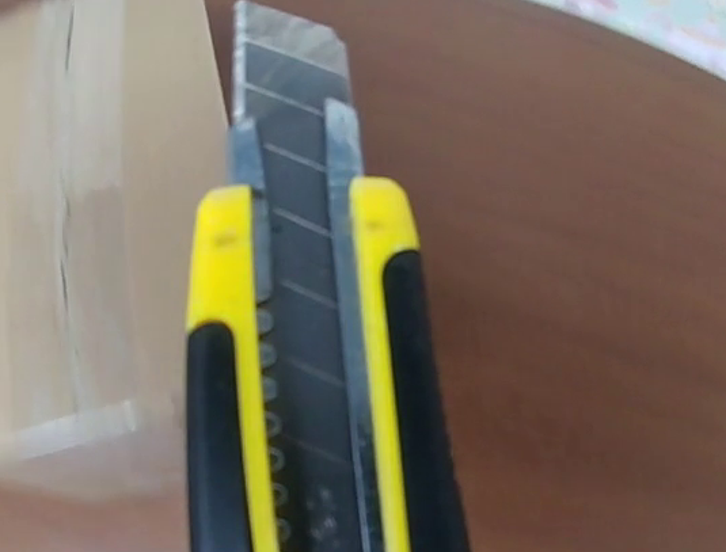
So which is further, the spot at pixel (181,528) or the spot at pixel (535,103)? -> Of the two, the spot at pixel (181,528) and the spot at pixel (535,103), the farther is the spot at pixel (535,103).
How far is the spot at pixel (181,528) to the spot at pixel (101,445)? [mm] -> The spot at pixel (181,528) and the spot at pixel (101,445) are 152 mm apart.
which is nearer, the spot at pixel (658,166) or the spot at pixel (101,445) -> Of the spot at pixel (658,166) and the spot at pixel (101,445), the camera is closer to the spot at pixel (101,445).
